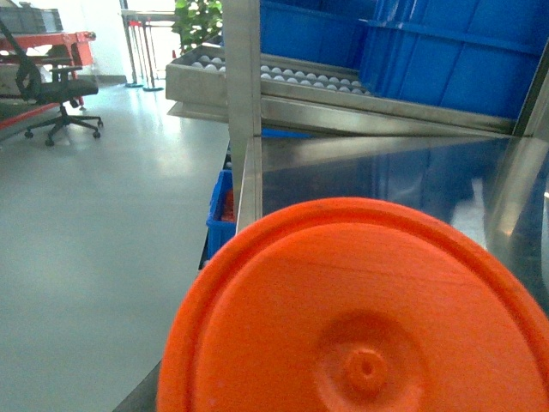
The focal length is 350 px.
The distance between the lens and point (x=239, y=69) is 64 cm.
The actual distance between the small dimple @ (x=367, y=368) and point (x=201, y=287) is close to 4 cm.
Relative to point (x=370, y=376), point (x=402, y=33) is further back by 66 cm.
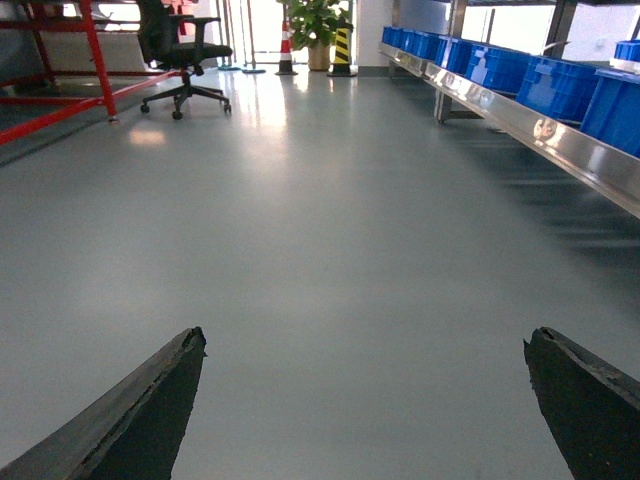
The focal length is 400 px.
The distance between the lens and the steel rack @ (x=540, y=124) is 121 cm.
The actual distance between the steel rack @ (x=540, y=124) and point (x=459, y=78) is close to 79 cm.
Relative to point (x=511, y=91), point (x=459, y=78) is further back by 28 cm.
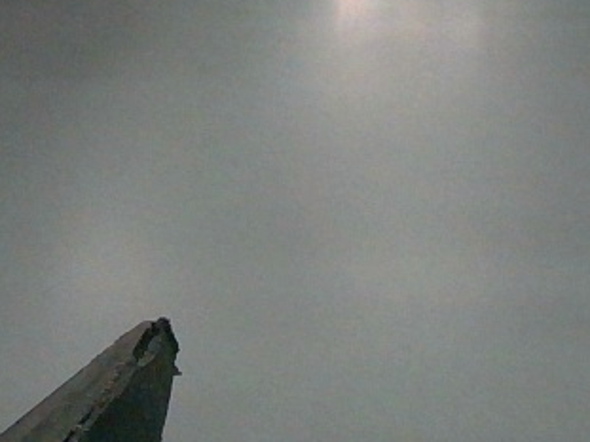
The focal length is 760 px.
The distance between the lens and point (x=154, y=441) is 10 cm.
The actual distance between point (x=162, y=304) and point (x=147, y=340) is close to 96 cm.
